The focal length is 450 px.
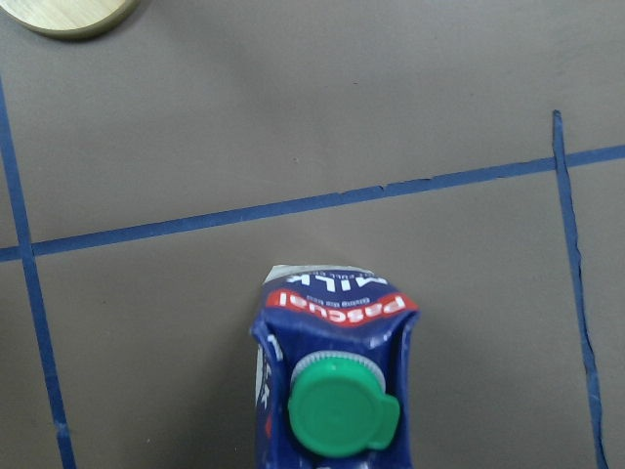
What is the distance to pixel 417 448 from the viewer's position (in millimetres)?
344

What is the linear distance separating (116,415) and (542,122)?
0.384 metres

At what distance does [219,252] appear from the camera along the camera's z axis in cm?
33.5

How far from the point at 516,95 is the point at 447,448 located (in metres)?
0.269

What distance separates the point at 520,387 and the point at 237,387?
21.3cm

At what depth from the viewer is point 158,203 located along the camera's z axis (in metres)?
0.333

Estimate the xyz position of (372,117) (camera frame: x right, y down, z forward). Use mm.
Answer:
(44, -88, 333)

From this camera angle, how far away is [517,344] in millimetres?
341

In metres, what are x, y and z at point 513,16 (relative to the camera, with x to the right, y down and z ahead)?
(0.147, -0.162, 0.332)

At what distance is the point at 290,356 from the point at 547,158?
0.274 m

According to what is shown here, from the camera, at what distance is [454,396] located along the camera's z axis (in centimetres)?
34.2

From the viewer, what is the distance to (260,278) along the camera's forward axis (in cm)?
33.7

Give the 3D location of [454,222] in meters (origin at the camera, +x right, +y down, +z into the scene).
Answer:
(0.105, -0.011, 0.337)

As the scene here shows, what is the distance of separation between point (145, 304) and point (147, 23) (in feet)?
0.670

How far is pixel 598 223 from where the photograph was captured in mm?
339

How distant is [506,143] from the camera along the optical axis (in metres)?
0.335

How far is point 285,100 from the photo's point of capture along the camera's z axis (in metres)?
0.332

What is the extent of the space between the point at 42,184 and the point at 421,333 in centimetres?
30.0
